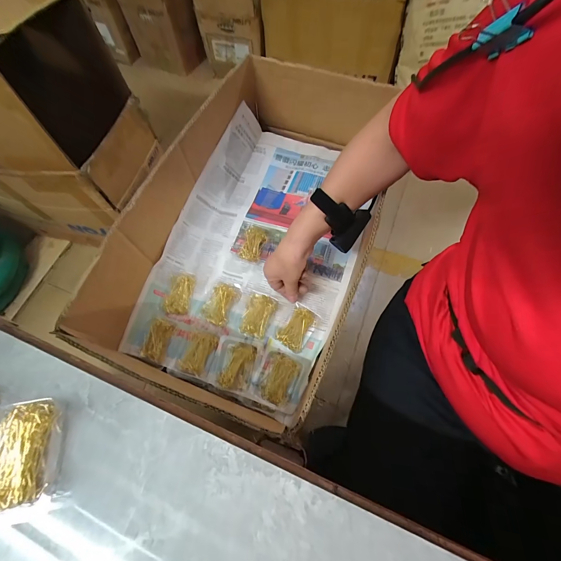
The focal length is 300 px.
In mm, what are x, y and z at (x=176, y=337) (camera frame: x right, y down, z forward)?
(-183, 101, 524)

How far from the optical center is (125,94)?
3.128ft

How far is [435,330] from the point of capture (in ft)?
1.27

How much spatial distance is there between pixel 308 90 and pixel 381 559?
27.34 inches

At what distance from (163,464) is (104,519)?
5.5 centimetres

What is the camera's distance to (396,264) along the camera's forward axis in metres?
1.14

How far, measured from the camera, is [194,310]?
0.55 m

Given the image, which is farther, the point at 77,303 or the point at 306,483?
the point at 77,303

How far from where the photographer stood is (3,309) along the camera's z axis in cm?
116.9

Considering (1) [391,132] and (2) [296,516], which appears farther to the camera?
(1) [391,132]

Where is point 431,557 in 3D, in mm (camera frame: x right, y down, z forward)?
(106, 195, 208)

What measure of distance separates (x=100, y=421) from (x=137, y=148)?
3.235 ft

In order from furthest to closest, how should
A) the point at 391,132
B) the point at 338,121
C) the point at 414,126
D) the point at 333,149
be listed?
the point at 333,149 → the point at 338,121 → the point at 391,132 → the point at 414,126

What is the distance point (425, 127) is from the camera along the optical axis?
0.881ft

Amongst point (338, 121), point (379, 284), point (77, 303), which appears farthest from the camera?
point (379, 284)

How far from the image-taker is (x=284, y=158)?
26.45 inches

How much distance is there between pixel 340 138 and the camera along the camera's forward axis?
2.174ft

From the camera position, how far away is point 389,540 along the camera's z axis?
213mm

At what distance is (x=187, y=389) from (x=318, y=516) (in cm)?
29.6

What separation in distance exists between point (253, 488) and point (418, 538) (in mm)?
125

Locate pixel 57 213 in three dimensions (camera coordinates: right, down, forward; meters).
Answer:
(-0.750, -0.227, 0.994)

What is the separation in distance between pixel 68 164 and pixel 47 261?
72.4 centimetres

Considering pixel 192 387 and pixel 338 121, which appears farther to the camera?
pixel 338 121
